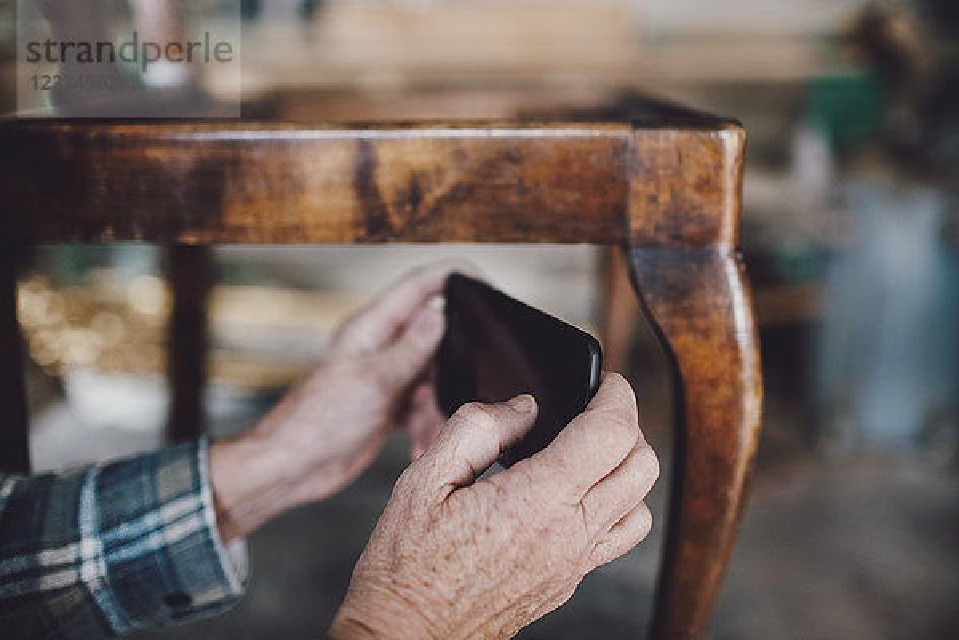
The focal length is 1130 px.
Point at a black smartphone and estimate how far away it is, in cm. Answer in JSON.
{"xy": [513, 360], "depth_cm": 70.8}
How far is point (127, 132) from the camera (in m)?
0.71
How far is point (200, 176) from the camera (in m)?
0.71
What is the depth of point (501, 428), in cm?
65.2
